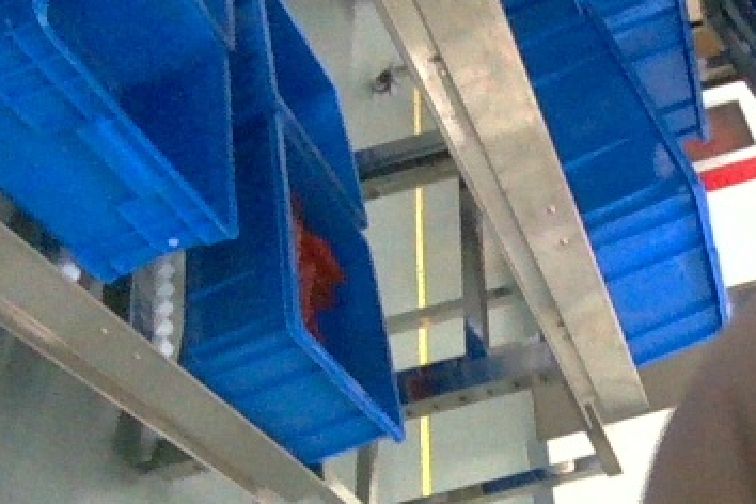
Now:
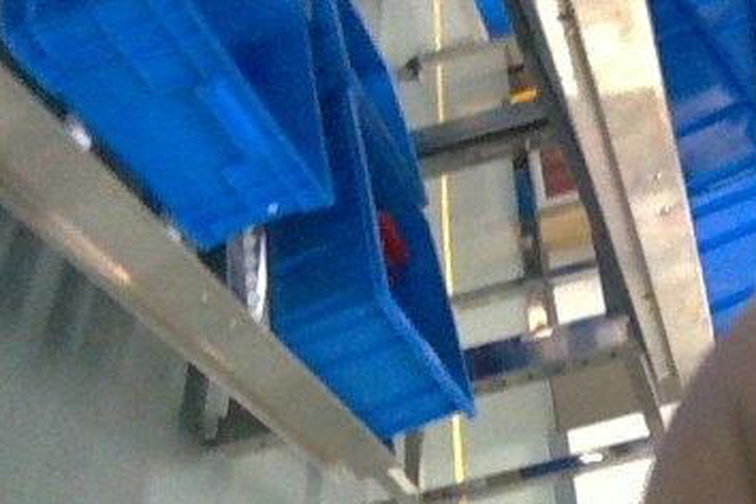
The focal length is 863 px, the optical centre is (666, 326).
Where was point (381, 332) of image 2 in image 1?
[295, 360]
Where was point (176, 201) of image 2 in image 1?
[70, 237]
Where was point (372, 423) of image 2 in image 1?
[295, 449]
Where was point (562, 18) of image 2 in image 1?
[433, 60]
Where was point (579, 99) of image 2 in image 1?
[462, 137]
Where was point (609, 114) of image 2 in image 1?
[492, 151]
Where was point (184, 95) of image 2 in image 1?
[69, 135]
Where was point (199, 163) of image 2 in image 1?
[92, 200]
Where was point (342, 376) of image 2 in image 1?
[262, 403]
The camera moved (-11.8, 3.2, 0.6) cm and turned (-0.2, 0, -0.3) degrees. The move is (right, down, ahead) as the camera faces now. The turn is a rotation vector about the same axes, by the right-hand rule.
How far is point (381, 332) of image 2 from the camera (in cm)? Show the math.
Match in image 1: (295, 360)
Lens distortion: small
With the camera's turn undone = (295, 360) rotated by (0.2, 0, 0.3) degrees = (295, 355)
Disparity in x = 295 - 381 = -86 px
Pixels from centre = 295 - 666 = -371 px
Depth = (focal length * move right - pixels from centre * move ahead) / disparity = (863 * (-11.8) - (-371) * 0.6) / (-86) = (-10183.4 - (-222.6)) / (-86) = -9960.8 / (-86) = 115.8 cm
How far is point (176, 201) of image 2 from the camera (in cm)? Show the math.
Match in image 1: (70, 237)
Lens distortion: too large to triangulate
Depth ≈ 92.1 cm
